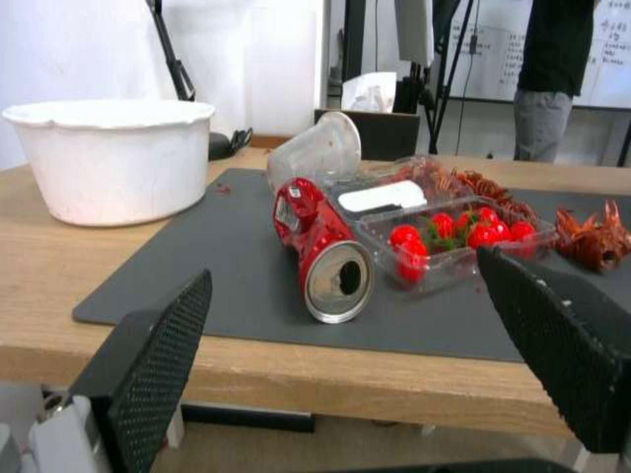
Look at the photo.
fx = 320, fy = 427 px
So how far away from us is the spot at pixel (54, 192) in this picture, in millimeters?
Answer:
about 348 mm
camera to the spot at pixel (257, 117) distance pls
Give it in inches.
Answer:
about 30.7 in
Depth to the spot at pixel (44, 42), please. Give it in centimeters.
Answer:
about 79.1 cm
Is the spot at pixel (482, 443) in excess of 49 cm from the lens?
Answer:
yes
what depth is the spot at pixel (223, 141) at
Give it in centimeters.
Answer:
about 67.7 cm
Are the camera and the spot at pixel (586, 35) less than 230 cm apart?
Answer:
yes
